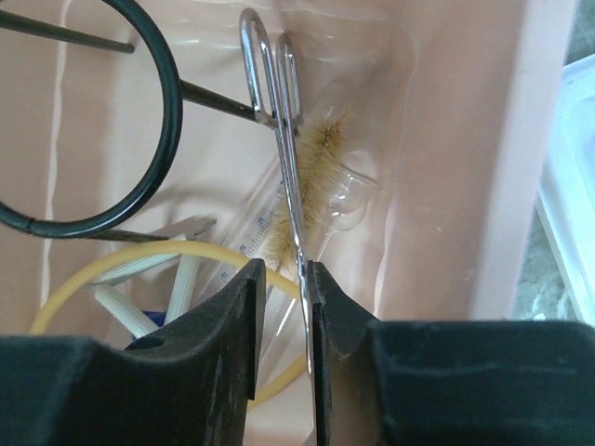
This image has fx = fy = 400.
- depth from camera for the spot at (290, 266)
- About 229mm.
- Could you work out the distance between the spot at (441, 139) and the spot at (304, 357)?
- About 158mm.
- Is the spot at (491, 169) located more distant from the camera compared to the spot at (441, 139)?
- No.
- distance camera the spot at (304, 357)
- About 248mm.
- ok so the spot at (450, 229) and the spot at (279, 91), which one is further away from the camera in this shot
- The spot at (279, 91).
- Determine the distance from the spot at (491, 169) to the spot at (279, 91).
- About 128mm.
